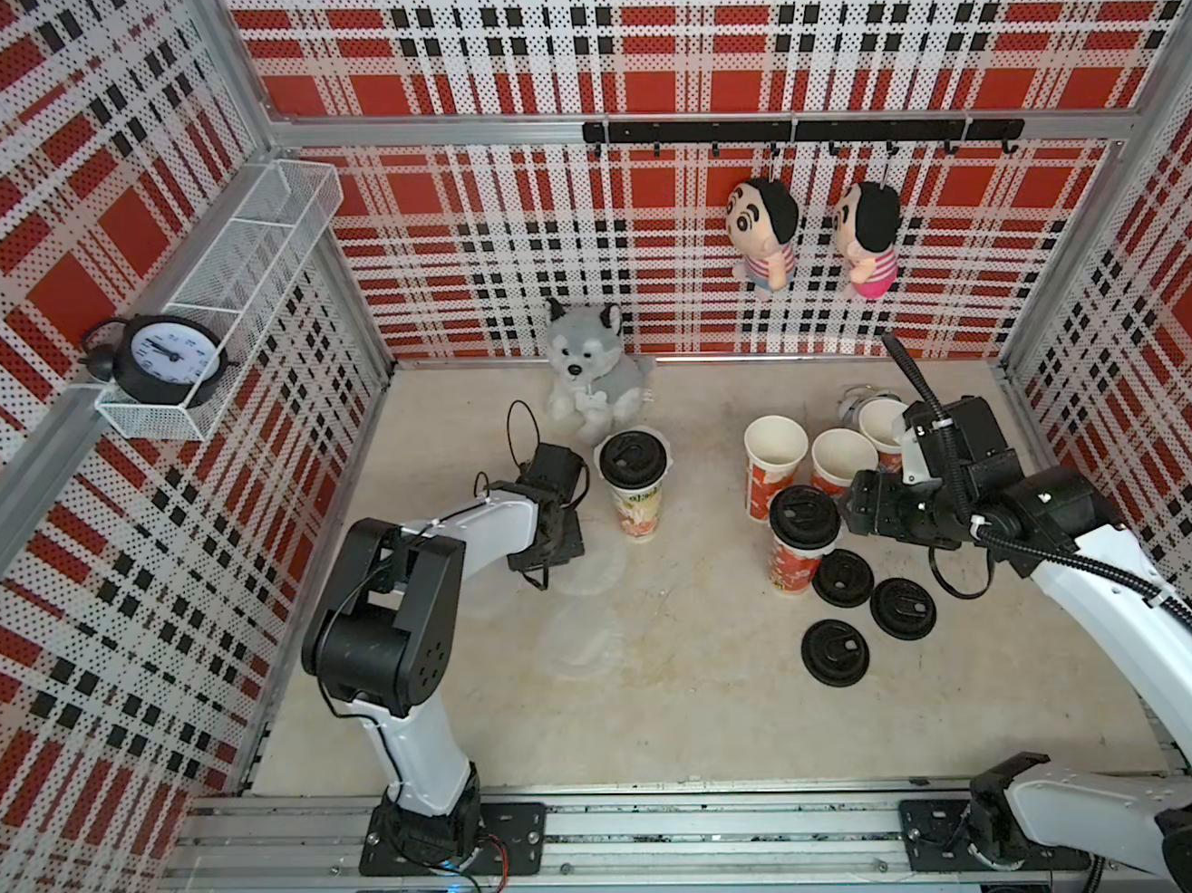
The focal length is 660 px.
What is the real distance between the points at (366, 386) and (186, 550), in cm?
51.1
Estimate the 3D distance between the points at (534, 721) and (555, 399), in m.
0.514
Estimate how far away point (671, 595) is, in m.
0.940
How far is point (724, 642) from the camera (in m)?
0.909
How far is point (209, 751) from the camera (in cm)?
80.4
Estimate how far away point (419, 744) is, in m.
0.561
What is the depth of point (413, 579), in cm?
54.4
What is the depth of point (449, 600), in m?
0.511
